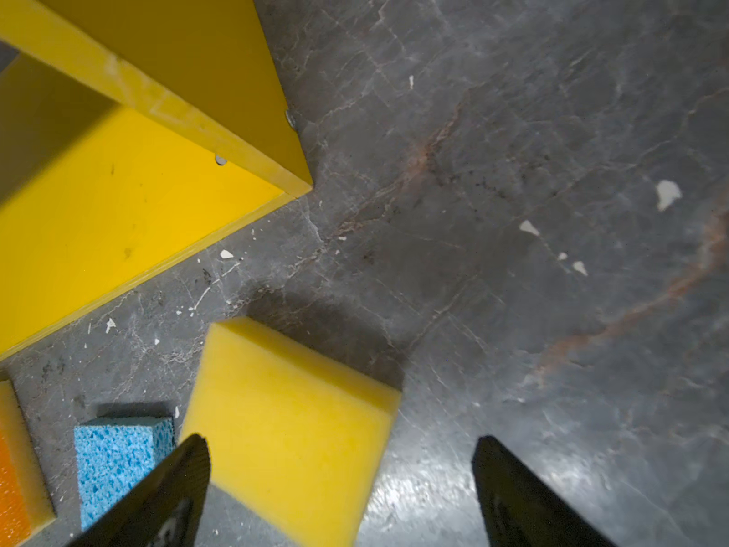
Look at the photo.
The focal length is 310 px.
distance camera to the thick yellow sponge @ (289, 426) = 0.135 metres
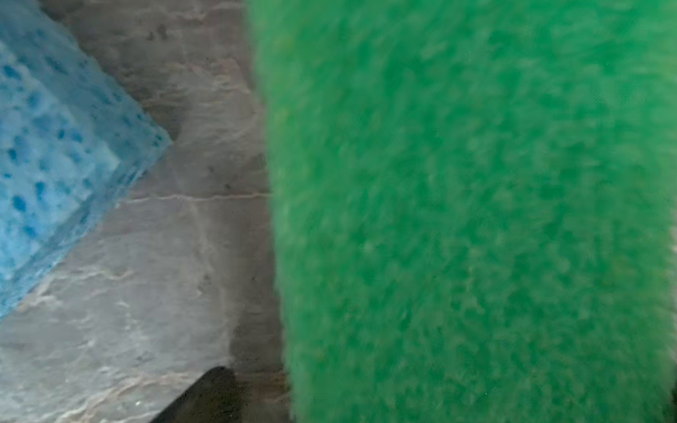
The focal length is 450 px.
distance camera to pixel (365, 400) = 0.080 metres
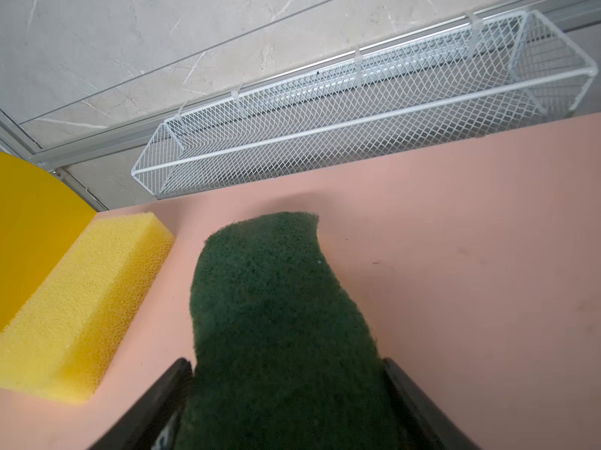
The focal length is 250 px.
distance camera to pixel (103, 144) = 0.413 metres
